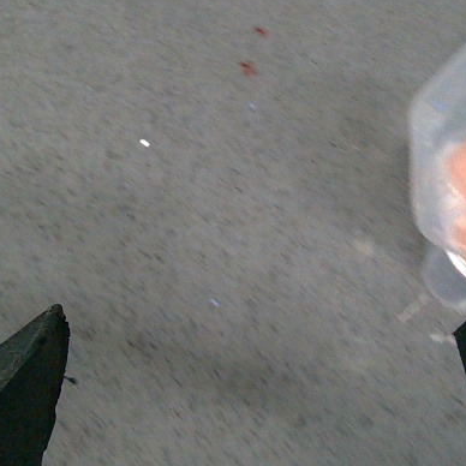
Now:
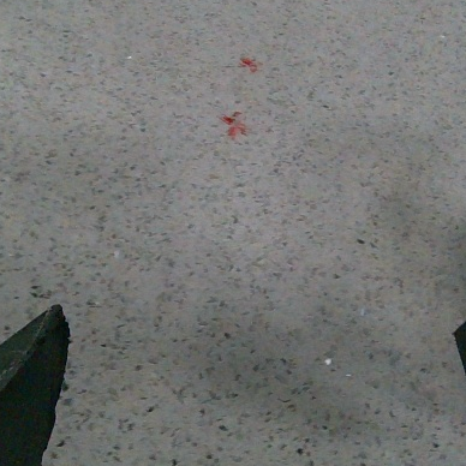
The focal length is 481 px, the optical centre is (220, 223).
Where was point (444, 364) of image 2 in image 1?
[382, 219]
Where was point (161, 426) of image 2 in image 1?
[192, 236]
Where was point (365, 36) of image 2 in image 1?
[345, 23]
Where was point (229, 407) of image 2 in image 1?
[237, 229]
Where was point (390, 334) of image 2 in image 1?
[347, 200]
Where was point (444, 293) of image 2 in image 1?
[386, 181]
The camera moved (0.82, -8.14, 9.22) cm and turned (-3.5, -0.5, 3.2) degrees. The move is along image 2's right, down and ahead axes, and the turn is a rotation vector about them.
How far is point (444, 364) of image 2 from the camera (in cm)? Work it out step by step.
Match in image 1: (382, 219)
Lens distortion: small
Without the rotation = (382, 219) rotated by (3.5, 0.5, -3.2) degrees = (386, 180)
Disparity in y = 180 - 364 = -184 px
Pixels from centre = 180 - 223 = -43 px
Depth = (focal length × move down - pixels from centre × move ahead) / disparity = (481 × (-8.14) - (-43) × 9.22) / (-184) = (-3915.34 - (-396.46)) / (-184) = -3518.88 / (-184) = 19.1 cm
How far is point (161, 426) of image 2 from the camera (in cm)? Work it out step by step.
Match in image 1: (192, 236)
Lens distortion: small
Without the rotation = (192, 236) rotated by (3.5, 0.5, -3.2) degrees = (196, 208)
Disparity in y = 208 - 426 = -218 px
Pixels from centre = 208 - 223 = -15 px
Depth = (focal length × move down - pixels from centre × move ahead) / disparity = (481 × (-8.14) - (-15) × 9.22) / (-218) = (-3915.34 - (-138.3)) / (-218) = -3777.04 / (-218) = 17.3 cm
